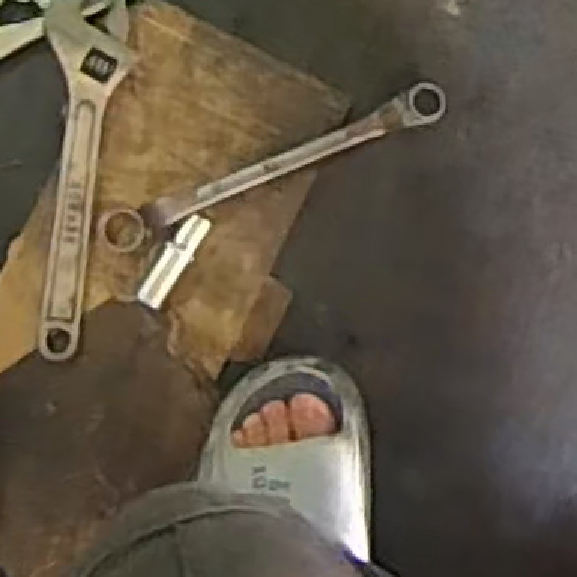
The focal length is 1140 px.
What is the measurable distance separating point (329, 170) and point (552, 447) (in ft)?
0.955

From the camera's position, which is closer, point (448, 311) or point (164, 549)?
point (164, 549)

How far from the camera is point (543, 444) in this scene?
3.066 ft

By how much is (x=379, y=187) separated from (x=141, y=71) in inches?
8.44

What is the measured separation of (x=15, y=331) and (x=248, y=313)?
18.1 centimetres

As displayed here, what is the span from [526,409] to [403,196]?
7.99 inches

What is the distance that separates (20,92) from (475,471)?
1.577 feet

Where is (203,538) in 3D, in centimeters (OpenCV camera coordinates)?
(-3.0, 8.8, 41.7)

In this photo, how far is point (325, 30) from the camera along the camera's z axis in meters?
0.933

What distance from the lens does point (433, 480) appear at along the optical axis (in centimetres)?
93.9

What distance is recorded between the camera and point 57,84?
3.045 feet

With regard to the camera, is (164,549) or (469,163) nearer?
(164,549)

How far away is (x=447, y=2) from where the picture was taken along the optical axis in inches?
36.44

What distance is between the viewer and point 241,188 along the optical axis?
905 mm

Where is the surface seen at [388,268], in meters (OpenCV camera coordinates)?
(0.083, -0.017, 0.940)

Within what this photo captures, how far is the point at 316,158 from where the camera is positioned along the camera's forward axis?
0.921 metres

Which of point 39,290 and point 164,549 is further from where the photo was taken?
point 39,290

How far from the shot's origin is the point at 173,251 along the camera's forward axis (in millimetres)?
899

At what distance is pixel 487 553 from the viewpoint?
93.2cm

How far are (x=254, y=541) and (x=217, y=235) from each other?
20.60 inches

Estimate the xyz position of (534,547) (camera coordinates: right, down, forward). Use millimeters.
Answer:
(200, 210, 930)
